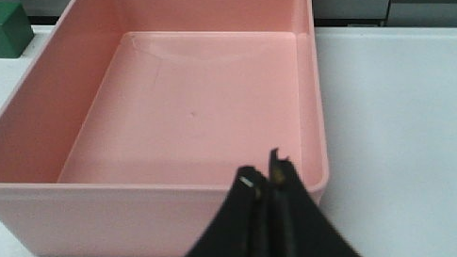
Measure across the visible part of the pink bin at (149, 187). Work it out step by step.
Real size ≈ 23.6 cm
Edge pixels: (3, 107), (321, 107)
Size in pixels = 321 − 3 = 318 px
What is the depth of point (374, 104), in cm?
48.7
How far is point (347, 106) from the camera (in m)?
0.485
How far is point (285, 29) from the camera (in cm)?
57.7
